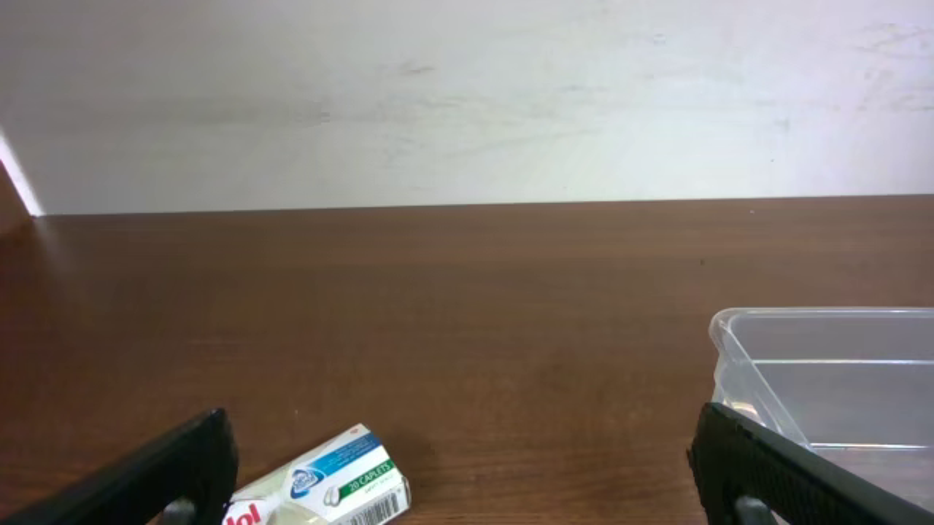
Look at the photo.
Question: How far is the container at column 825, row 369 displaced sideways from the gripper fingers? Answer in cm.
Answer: 20.1 to the right

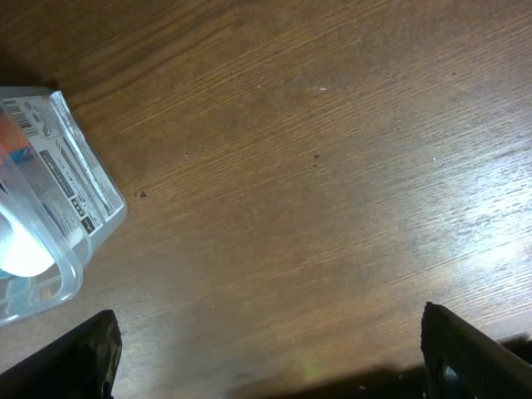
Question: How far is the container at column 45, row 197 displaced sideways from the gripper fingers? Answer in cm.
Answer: 11.6 to the left

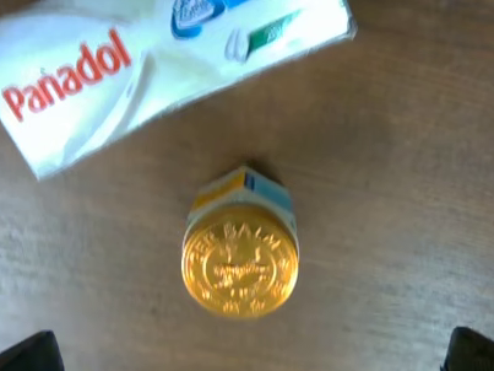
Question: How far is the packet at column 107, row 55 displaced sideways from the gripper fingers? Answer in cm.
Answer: 4.6 to the left

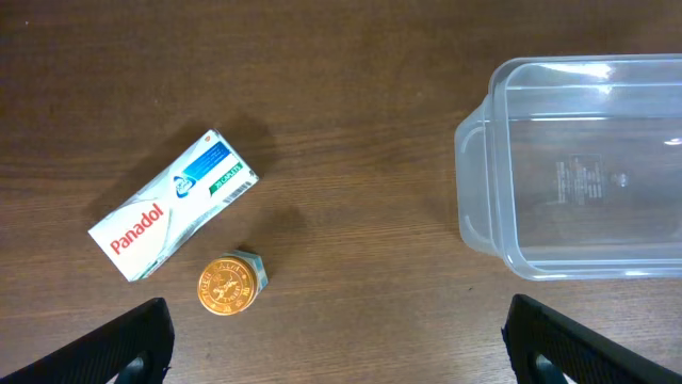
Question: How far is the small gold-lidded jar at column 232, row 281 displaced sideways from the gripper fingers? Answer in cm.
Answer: 7.4 to the left

